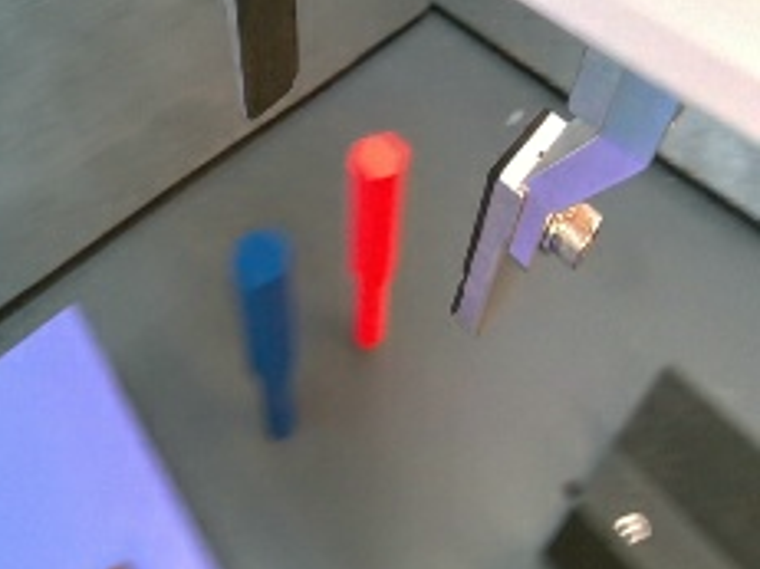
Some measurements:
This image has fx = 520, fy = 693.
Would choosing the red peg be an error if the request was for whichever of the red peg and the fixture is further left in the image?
No.
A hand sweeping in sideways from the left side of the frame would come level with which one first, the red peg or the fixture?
The red peg.
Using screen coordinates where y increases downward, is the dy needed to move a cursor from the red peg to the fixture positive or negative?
Positive.
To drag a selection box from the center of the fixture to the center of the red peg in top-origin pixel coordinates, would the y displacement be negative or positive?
Negative.
